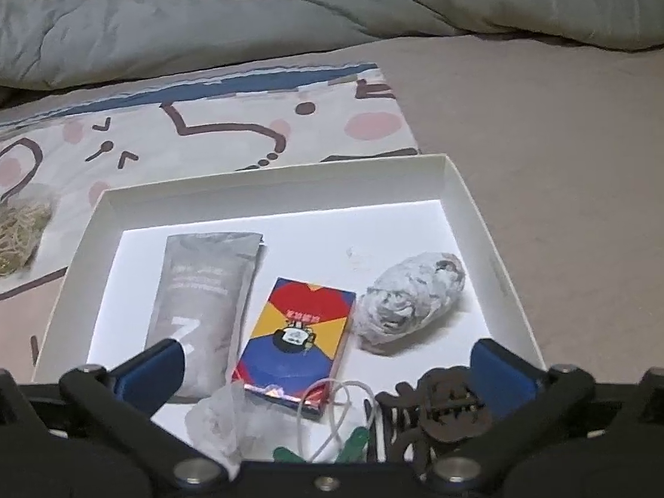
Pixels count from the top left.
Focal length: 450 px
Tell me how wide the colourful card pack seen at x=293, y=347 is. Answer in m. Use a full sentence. Side to side, the width of the colourful card pack seen at x=293, y=347 is about 0.060 metres.
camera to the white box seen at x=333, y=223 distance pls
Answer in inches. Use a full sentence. The white box seen at x=333, y=223 has a depth from the camera of 15.4 inches.
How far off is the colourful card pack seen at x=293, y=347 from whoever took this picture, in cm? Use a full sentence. From the lens, the colourful card pack seen at x=293, y=347 is about 28.1 centimetres away.
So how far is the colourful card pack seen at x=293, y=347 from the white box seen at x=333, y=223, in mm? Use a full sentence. The distance from the colourful card pack seen at x=293, y=347 to the white box seen at x=333, y=223 is 139 millimetres.
